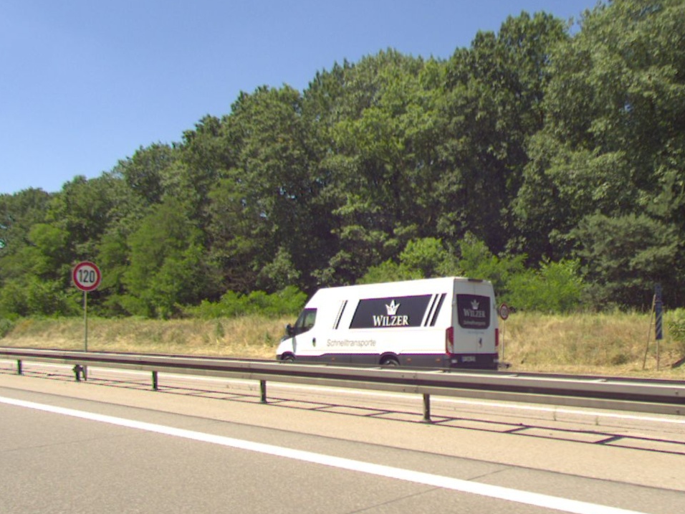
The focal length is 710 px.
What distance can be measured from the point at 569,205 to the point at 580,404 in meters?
43.6

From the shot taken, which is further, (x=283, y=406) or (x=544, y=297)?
(x=544, y=297)

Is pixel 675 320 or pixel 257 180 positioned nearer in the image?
pixel 675 320

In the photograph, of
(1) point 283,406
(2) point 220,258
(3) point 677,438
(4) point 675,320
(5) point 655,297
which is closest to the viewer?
(3) point 677,438

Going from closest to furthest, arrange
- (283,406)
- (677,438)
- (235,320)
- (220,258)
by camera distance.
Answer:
(677,438)
(283,406)
(235,320)
(220,258)

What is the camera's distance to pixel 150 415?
11767 millimetres

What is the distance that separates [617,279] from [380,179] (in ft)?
113

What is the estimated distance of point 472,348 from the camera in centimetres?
1564

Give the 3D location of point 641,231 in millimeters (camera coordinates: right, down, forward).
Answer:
(15889, -1399, 36741)

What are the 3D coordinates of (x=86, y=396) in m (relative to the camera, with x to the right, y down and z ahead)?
(-5.19, 2.80, 15.15)

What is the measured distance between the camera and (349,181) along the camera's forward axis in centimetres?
6658

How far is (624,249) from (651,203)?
13.3 ft

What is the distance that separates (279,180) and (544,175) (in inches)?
1403

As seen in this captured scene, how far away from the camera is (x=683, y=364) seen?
2659cm

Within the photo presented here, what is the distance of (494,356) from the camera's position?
15.2 metres

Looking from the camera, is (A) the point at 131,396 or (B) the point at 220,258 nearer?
(A) the point at 131,396

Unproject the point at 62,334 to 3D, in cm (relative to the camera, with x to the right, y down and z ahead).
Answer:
(-2700, 744, 7283)

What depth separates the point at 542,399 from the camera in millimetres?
8332

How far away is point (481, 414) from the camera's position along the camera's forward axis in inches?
443

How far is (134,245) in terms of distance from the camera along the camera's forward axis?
8222 centimetres

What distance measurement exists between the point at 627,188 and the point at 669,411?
39.3 meters

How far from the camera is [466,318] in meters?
15.9

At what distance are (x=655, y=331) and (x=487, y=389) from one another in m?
20.2
